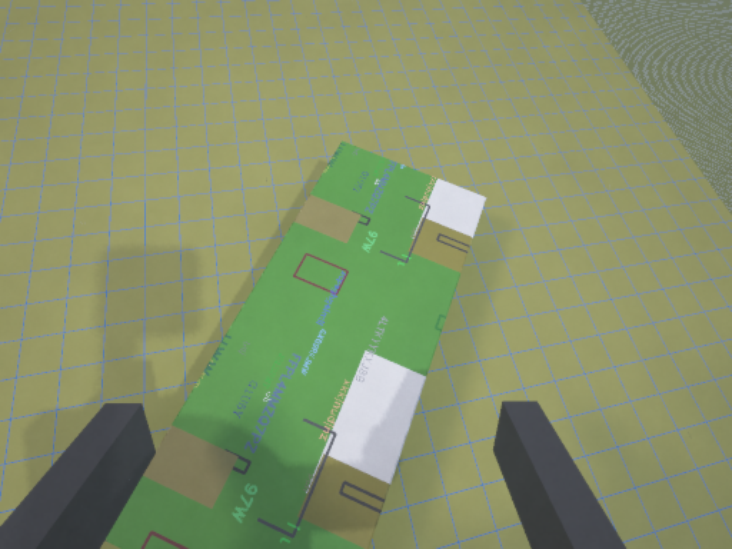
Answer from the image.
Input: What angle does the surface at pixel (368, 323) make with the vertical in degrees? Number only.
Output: 90
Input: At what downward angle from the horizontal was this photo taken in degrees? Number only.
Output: 65
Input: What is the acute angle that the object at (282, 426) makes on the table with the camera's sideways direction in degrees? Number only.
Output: 68
